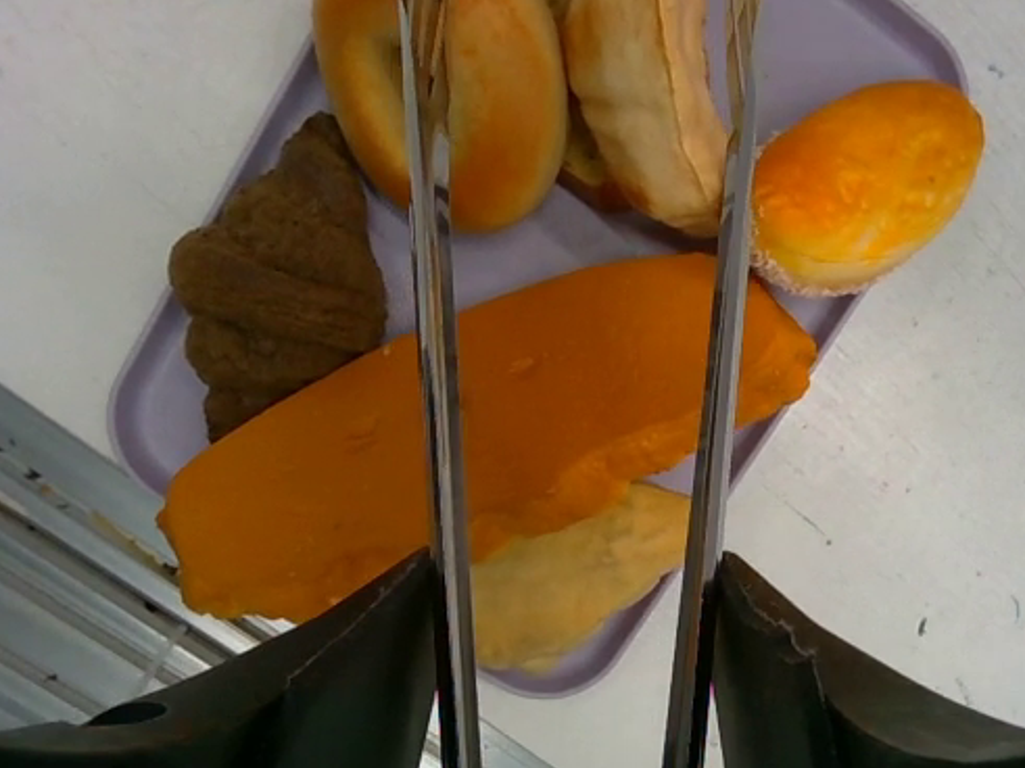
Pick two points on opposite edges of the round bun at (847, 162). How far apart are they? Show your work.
True size ≈ 6.0 cm
Endpoints: (813, 111), (911, 258)
Size in the image = √((911 − 813)² + (258 − 111)²) = 177 px
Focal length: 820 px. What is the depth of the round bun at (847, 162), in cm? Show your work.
Distance from the camera = focal length × true size / size in the image = 820 × 6.0 / 177 = 27.8 cm
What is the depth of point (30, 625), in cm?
33.2
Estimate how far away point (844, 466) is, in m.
0.350
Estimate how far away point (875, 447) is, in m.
0.350
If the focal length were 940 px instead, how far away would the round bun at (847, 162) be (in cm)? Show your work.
Distance from the camera = focal length × true size / size in the image = 940 × 6.0 / 177 = 31.9 cm
